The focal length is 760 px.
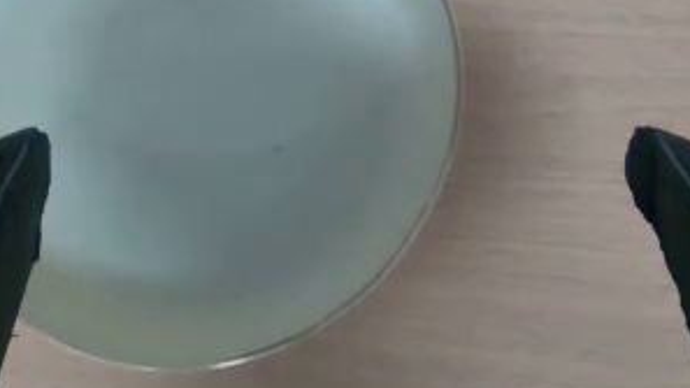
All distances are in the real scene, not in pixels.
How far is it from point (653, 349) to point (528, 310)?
3.2cm

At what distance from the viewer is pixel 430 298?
0.210 metres

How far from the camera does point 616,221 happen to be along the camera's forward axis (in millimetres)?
210

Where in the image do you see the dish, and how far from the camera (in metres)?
[198,110], 0.232 metres

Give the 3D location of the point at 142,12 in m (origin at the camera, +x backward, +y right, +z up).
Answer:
(-0.243, -0.066, 0.059)

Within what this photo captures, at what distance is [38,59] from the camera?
24.2 cm

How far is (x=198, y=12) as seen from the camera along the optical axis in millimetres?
241

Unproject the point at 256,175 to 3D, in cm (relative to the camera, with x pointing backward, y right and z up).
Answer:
(-22.5, -2.7, 0.6)

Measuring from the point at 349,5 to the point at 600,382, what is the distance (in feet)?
0.422

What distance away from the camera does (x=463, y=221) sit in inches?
8.47

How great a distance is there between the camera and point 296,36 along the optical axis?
23.6 centimetres

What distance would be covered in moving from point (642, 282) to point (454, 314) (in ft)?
0.160

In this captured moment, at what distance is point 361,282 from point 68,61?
0.119m

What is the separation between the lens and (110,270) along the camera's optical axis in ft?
0.722

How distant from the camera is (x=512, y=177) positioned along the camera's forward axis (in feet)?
0.711
